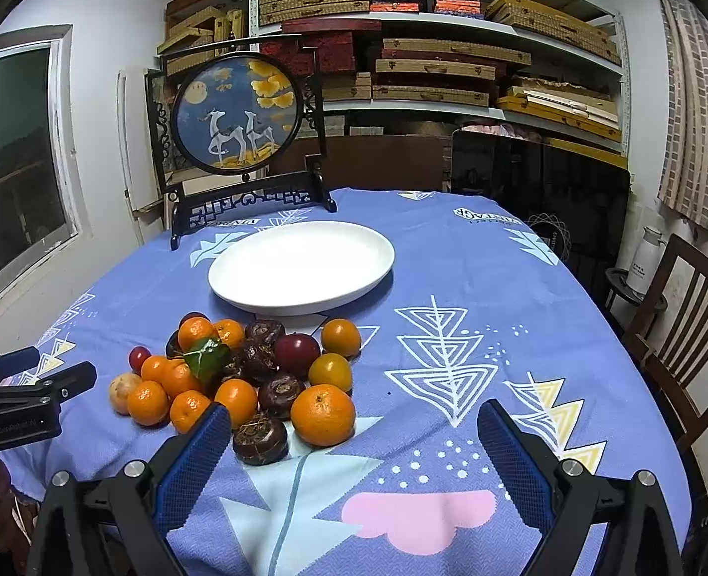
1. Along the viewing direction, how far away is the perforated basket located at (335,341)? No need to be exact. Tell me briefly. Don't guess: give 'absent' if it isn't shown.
absent
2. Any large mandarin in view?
Yep
